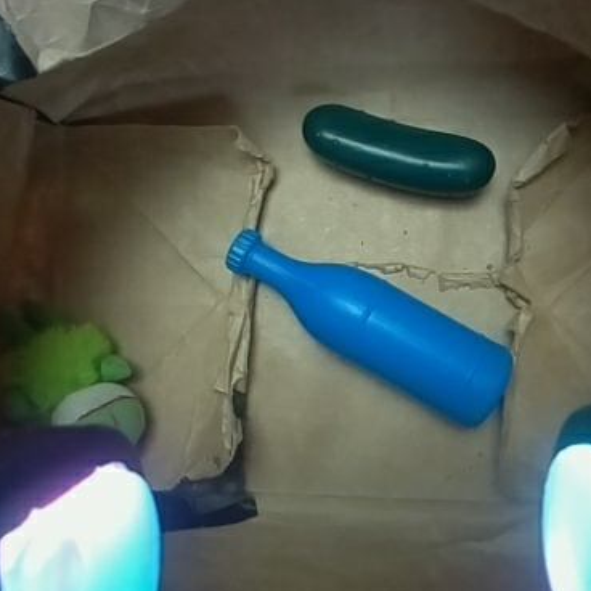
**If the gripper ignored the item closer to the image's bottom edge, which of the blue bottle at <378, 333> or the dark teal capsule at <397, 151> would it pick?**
The dark teal capsule

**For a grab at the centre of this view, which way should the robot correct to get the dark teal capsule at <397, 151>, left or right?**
Right

